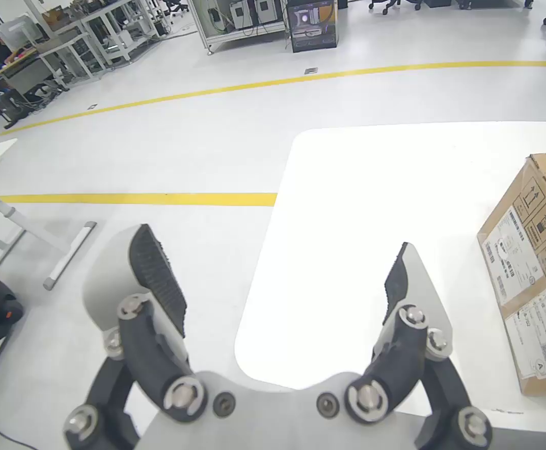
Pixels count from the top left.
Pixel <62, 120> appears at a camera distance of eight feet.
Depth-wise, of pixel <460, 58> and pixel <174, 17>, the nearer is pixel <460, 58>.
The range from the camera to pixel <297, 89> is six feet.
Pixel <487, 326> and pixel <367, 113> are five feet apart.
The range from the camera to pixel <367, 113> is five feet.
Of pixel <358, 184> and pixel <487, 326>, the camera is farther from pixel <358, 184>.
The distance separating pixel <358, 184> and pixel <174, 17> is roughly sixteen feet.
